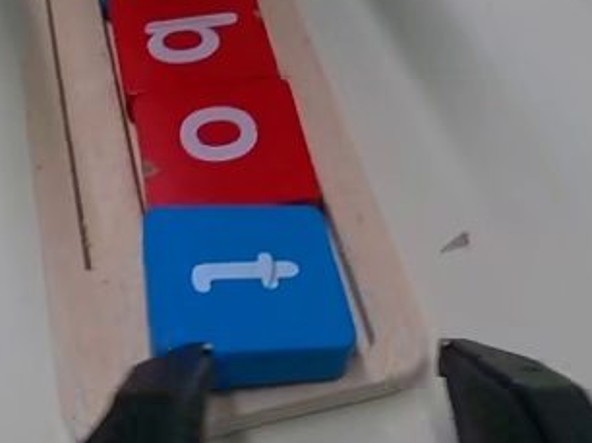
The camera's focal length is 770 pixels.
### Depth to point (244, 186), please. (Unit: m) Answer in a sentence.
Seen from the camera, point (244, 186) lies at a depth of 0.131 metres.

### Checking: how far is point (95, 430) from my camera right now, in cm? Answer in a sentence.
The distance from the camera to point (95, 430) is 7.3 centimetres.

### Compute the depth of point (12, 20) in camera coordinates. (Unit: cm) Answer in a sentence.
From the lens, point (12, 20) is about 18.4 centimetres away.

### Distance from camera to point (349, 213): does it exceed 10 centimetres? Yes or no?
yes

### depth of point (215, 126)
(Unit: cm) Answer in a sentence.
In this image, the depth of point (215, 126) is roughly 14.0 centimetres.

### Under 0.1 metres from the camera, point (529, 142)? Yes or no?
no

